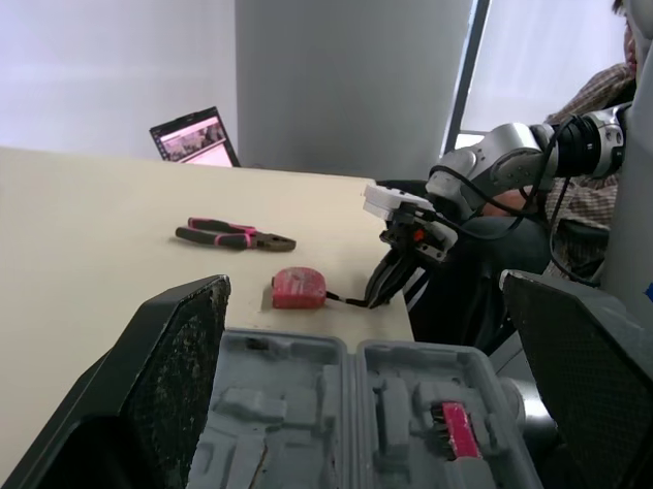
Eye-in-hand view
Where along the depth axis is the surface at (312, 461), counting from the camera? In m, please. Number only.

0.267

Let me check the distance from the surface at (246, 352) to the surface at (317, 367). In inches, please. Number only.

2.5

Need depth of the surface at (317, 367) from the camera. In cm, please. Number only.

33.6

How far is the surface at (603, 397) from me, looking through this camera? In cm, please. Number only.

6.5

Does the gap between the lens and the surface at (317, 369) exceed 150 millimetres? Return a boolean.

True

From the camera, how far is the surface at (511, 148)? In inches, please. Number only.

15.3

